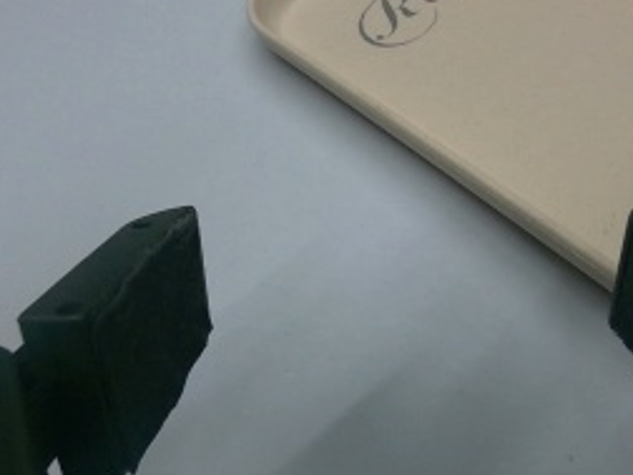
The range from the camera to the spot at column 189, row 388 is 14 centimeters.
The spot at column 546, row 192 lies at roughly 14 centimeters from the camera.
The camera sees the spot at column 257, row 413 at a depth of 13 centimeters.
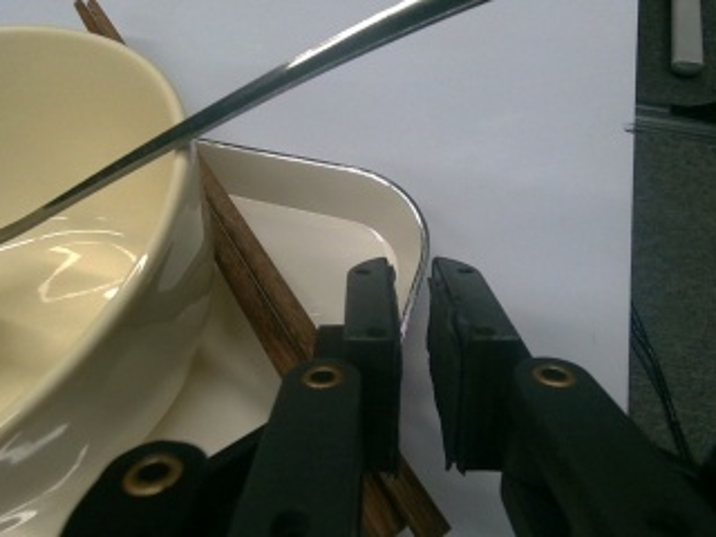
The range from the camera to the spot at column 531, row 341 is 14 centimeters.
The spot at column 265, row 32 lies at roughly 24 centimeters from the camera.
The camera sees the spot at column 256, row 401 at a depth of 14 centimeters.
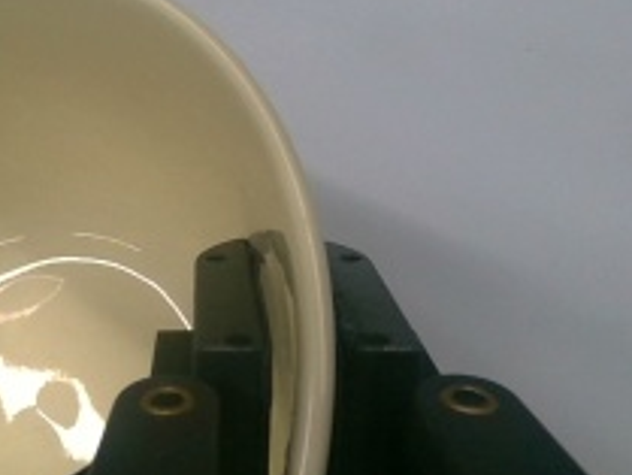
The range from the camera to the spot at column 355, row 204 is 16 centimeters.
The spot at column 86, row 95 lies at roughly 14 centimeters from the camera.
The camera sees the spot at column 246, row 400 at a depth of 7 centimeters.
